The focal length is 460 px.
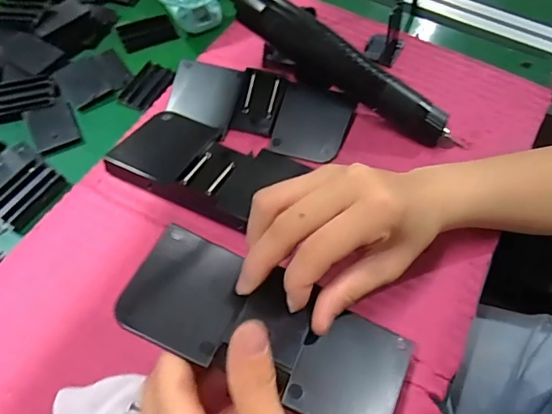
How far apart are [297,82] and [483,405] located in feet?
1.337

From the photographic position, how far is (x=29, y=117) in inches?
17.40

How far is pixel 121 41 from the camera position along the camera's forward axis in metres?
0.488

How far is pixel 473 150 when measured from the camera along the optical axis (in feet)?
1.286

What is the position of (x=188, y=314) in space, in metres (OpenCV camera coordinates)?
(-0.047, 0.059, 0.265)

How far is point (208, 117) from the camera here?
414 millimetres

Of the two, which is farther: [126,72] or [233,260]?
[126,72]

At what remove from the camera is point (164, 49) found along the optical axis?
0.482m

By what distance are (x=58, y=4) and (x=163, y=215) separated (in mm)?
280

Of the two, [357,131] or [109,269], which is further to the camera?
[357,131]

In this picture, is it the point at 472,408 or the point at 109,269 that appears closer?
the point at 109,269

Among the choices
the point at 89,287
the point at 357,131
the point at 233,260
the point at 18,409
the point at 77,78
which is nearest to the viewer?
the point at 233,260

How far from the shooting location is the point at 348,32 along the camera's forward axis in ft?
1.547

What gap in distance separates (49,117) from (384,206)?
1.107 feet

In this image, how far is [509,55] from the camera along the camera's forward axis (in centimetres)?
46.1

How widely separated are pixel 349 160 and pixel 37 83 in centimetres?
29.6

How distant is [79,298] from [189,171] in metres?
0.121

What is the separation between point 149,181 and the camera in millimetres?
380

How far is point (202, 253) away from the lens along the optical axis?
0.951 feet

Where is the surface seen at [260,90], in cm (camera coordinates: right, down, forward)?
(-1.2, -10.4, 41.6)

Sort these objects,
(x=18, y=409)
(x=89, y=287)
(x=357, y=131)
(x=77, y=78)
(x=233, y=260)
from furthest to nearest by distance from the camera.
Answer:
(x=77, y=78) → (x=357, y=131) → (x=89, y=287) → (x=18, y=409) → (x=233, y=260)

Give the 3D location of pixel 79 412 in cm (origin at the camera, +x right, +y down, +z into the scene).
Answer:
(-12.1, 12.8, 31.1)

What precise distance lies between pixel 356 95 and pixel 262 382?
0.260 meters
